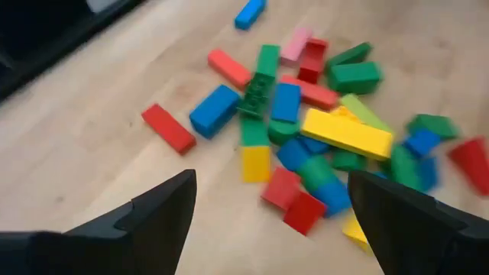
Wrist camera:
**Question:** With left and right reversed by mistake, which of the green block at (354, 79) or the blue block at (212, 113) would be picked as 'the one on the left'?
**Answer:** The green block.

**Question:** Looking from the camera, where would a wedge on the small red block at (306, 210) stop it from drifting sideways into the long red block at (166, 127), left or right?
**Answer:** Left.

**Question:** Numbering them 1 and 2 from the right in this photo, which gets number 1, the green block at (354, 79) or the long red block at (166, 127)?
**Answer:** The green block.

